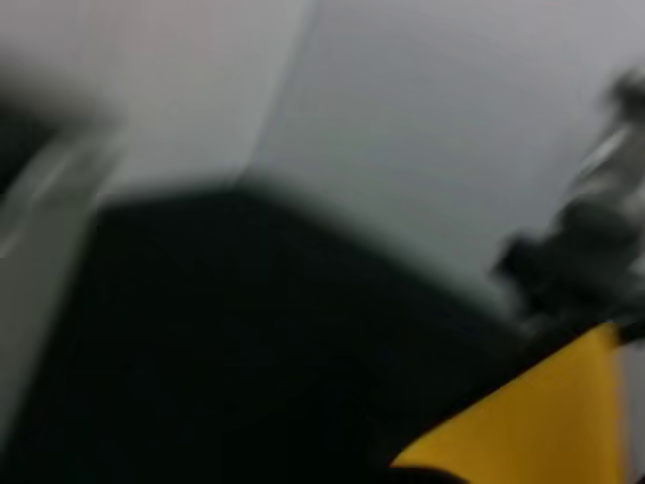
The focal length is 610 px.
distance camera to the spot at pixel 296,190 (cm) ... 91.2
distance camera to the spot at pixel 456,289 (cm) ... 88.9
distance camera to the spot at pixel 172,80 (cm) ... 67.4
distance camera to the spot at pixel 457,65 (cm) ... 84.6
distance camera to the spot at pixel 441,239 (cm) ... 88.3
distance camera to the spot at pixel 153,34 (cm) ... 61.3
